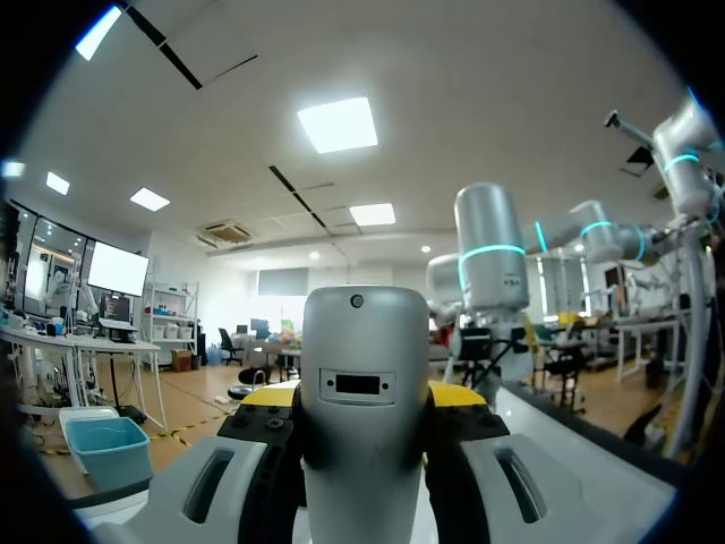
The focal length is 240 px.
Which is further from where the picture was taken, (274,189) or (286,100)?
(274,189)

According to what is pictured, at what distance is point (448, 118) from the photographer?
1667 mm

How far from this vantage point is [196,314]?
3.87 metres

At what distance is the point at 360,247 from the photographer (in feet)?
15.23

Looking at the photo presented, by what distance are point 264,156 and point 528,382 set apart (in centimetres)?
373.6

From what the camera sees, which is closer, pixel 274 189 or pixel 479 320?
pixel 479 320

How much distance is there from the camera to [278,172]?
2372 millimetres

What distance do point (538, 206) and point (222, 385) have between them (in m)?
5.51

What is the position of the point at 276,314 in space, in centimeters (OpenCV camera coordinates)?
(-210.9, 77.9, 523.0)

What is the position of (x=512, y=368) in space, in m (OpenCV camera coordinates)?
(0.174, 0.106, 0.238)

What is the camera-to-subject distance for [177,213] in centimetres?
276.0

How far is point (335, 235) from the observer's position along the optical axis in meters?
4.23

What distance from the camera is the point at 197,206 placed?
2.74 metres

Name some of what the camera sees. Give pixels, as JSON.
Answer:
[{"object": "inspection probe", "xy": [363, 409]}]

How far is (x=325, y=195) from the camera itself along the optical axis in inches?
116.03

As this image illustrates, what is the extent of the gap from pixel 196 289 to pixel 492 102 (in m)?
5.47

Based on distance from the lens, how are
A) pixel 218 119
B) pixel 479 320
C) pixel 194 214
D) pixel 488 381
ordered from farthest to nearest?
1. pixel 194 214
2. pixel 218 119
3. pixel 479 320
4. pixel 488 381

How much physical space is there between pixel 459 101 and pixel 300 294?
4.78 metres
